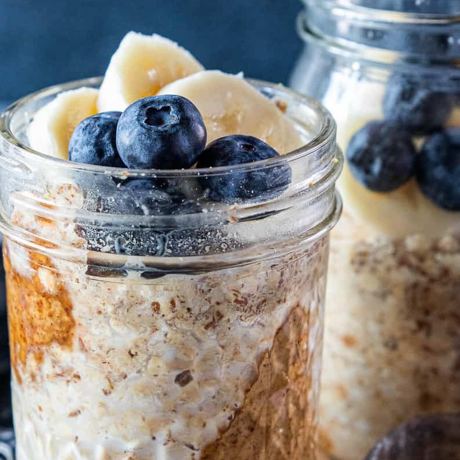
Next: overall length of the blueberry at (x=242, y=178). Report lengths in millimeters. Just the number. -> 19
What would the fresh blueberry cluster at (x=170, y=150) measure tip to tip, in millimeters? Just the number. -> 44
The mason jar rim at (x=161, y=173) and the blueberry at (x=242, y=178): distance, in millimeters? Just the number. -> 16
